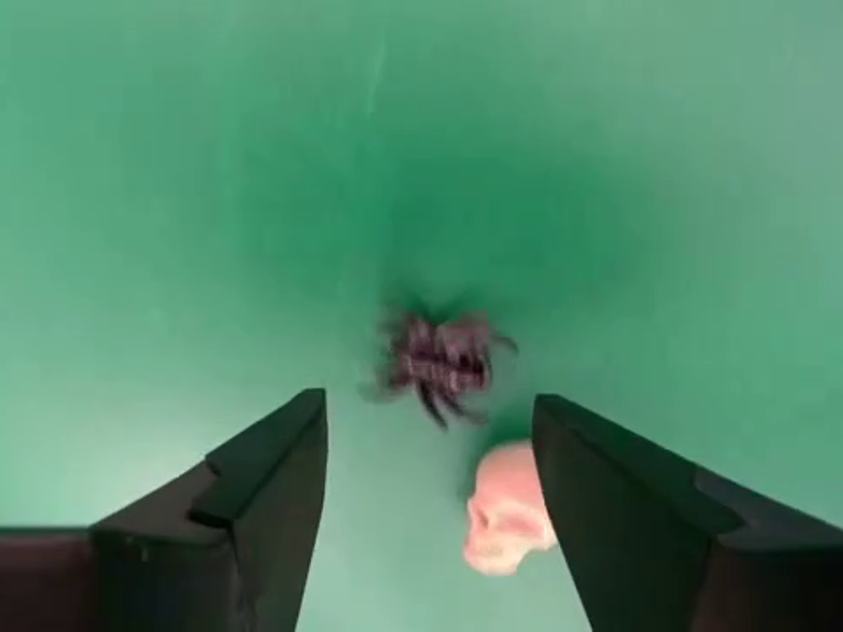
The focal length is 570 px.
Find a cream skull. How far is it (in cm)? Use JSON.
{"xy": [504, 506], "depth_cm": 12.2}
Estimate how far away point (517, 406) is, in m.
0.128
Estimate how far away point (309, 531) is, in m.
0.089
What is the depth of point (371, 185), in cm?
11.0
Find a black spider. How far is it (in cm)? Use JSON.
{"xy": [438, 357], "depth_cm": 12.2}
